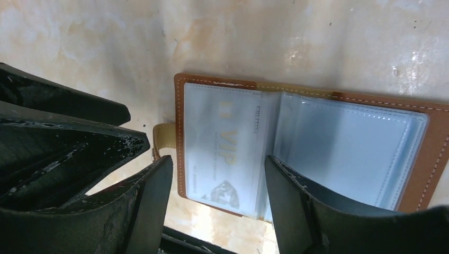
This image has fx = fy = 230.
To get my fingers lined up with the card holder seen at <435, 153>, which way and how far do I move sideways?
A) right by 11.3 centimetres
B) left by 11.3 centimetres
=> A) right by 11.3 centimetres
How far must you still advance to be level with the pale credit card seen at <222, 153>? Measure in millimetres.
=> 10 millimetres
